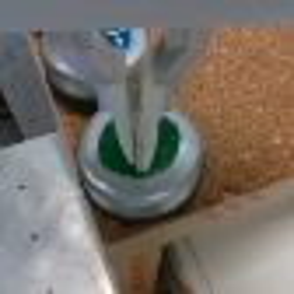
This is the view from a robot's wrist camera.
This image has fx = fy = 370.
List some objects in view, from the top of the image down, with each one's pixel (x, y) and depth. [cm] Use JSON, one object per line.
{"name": "silver metal plate", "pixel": [68, 78], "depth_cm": 21.4}
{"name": "silver metal plate", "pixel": [159, 194], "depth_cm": 18.0}
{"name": "silver metal plate", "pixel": [47, 232], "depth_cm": 65.6}
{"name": "white box", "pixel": [246, 253], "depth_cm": 30.5}

